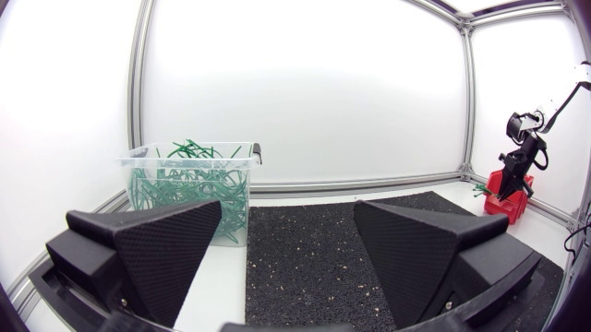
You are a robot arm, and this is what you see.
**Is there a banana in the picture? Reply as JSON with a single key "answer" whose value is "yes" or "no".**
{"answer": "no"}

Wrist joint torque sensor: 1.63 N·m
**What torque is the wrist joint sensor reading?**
The wrist joint torque sensor reads 1.63 N·m.

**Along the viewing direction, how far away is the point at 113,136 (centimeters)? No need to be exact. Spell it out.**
Forty-three centimetres.

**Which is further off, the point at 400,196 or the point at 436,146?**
The point at 436,146.

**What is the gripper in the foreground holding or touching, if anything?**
The gripper is open and isn't holding anything.

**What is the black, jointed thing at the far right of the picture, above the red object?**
It is a robot arm.

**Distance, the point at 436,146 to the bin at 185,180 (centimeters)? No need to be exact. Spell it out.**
Eighty-nine centimetres.

